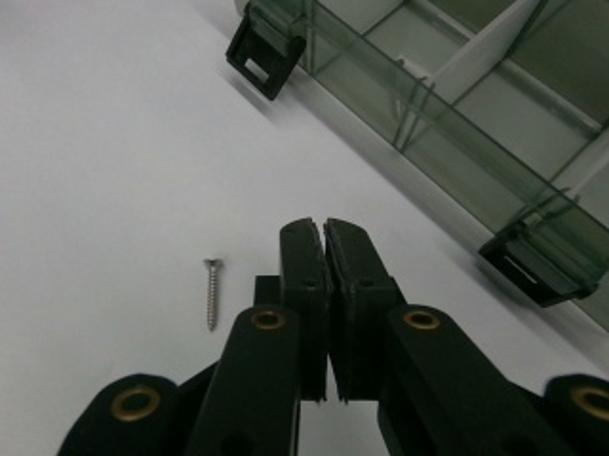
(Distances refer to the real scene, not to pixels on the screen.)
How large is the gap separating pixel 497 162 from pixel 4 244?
17.0 centimetres

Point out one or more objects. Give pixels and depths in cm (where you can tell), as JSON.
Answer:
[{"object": "screw", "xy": [210, 291], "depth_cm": 14.2}, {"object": "box", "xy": [490, 122]}]

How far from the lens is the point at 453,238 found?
5.88 inches

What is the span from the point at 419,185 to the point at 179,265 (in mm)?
92

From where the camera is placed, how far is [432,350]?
0.206 feet

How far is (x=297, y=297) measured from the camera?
0.249 feet

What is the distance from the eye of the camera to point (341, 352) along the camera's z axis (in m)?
0.08

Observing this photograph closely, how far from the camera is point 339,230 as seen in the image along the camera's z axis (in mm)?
97

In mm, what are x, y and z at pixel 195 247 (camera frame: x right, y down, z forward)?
(-40, 7, 148)

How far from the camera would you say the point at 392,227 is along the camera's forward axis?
0.494ft

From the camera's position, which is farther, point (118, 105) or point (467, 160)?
point (118, 105)

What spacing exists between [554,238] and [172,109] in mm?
142

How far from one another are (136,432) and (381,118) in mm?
127

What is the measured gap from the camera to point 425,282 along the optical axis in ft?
0.47

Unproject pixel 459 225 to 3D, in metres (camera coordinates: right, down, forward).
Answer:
(0.055, -0.001, 0.151)

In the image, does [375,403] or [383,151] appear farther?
[383,151]

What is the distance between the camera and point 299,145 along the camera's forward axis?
0.16 m

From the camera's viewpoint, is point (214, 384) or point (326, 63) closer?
point (214, 384)
